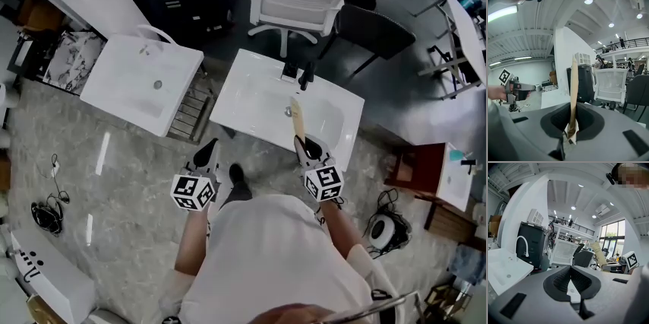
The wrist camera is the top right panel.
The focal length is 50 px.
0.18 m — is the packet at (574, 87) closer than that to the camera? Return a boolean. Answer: True
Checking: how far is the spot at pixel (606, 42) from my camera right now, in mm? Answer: Somewhere near 3872 mm.
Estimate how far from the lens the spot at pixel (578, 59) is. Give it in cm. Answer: It's 240.2 cm away.
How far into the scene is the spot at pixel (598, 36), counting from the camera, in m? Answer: It's 3.809 m away.
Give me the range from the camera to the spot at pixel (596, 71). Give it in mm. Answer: It's 659 mm away.
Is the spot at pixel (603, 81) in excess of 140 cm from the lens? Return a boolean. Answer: False
